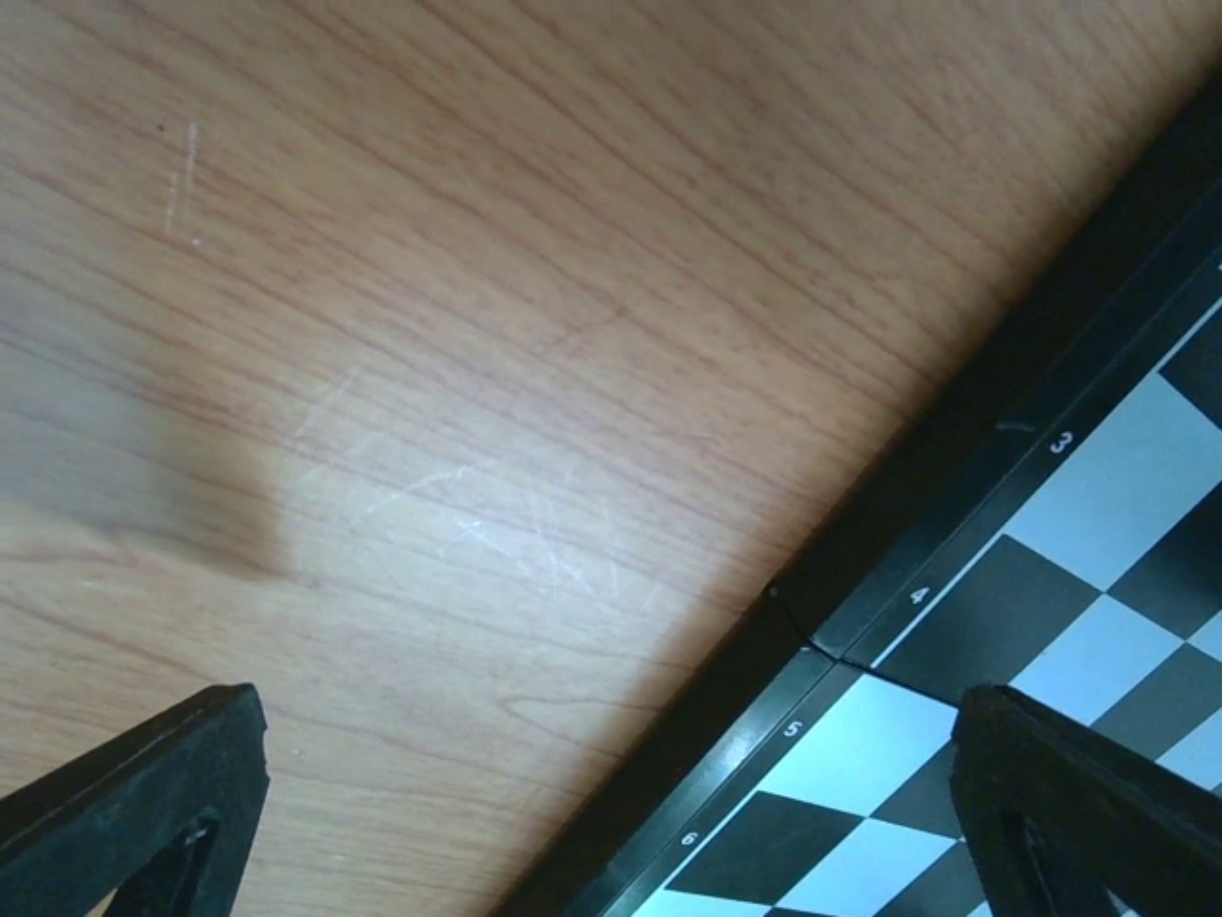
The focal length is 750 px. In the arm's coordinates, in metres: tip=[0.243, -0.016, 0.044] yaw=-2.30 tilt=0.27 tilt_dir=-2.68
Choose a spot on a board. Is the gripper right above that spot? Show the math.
Board: pixel (1028, 545)
Going straight down, the gripper lands at: (559, 572)
Error right in the picture ≈ 0.075 m
Error up in the picture ≈ 0.004 m
Picture right, in the arm's axes = (cos(yaw), sin(yaw)) = (cos(-2.30), sin(-2.30)) = (-0.666, -0.746)
Picture up, in the arm's axes = (-sin(yaw), cos(yaw)) = (0.746, -0.666)
Move = error right · picture right + error up · picture up = 0.075 · (-0.666, -0.746) + 0.004 · (0.746, -0.666) = (-0.047, -0.059) m
Goal = tip + move = (0.243, -0.016) + (-0.047, -0.059) = (0.196, -0.075) m
Length of the move = √((-0.047)² + (-0.059)²) = 0.075 m
Lined up (within 0.02 m)? 0.075 ≥ 0.02, so no
